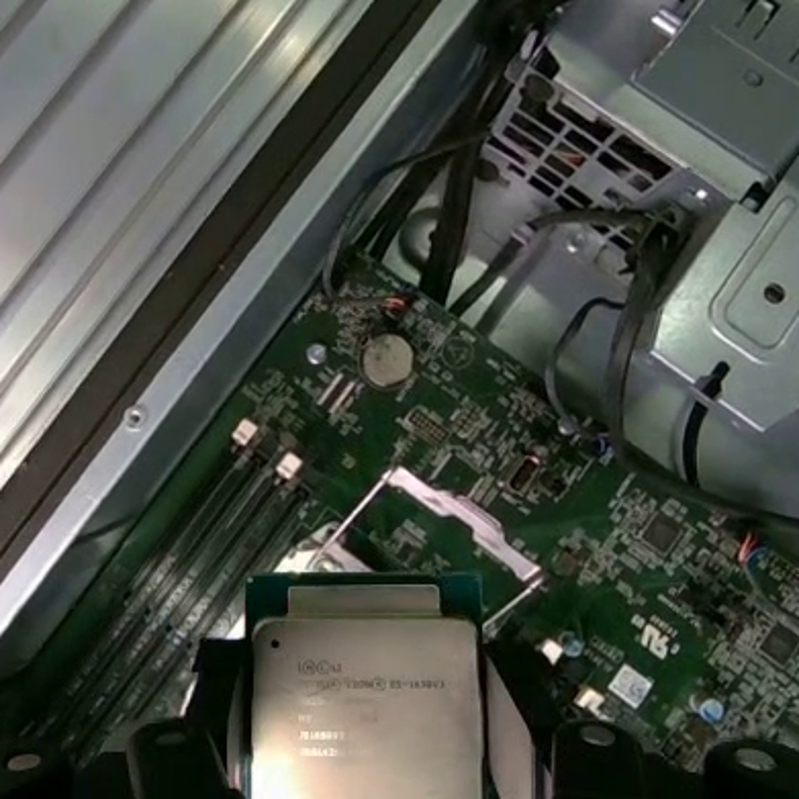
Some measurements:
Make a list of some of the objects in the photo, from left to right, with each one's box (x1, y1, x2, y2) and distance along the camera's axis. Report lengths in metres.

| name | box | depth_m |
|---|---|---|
| black cable | [419, 49, 513, 304] | 0.332 |
| black cable | [450, 208, 648, 317] | 0.335 |
| black cable | [544, 296, 623, 437] | 0.320 |
| black cable | [605, 225, 676, 458] | 0.252 |
| black cable | [680, 364, 727, 486] | 0.231 |

